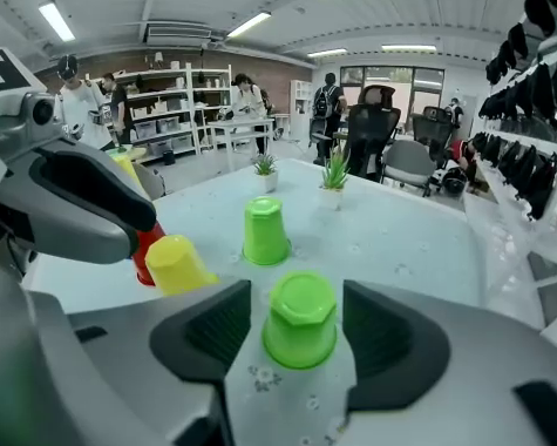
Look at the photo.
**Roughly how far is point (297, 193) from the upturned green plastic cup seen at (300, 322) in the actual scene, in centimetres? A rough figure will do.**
roughly 35 cm

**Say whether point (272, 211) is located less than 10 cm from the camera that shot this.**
no

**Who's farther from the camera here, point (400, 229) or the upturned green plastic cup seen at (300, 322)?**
point (400, 229)

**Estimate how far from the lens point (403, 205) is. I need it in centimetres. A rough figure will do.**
roughly 35 cm

